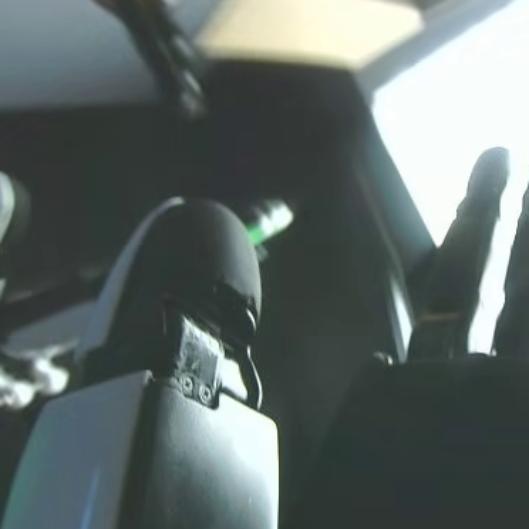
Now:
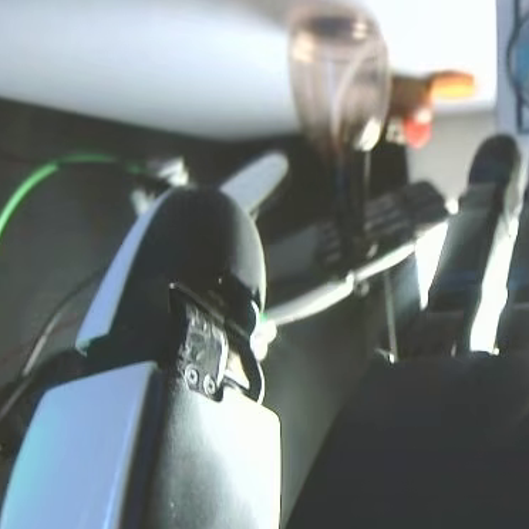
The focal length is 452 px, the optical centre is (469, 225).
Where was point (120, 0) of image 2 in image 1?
out of view
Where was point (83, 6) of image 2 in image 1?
out of view
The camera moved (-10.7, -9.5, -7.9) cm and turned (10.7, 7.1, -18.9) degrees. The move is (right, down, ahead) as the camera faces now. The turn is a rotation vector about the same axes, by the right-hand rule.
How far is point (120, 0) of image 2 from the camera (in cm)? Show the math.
In image 1: out of view, so can't triangulate
Estimated depth ≈ 33.2 cm
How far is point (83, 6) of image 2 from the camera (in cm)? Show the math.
In image 1: out of view, so can't triangulate
Estimated depth ≈ 33.6 cm
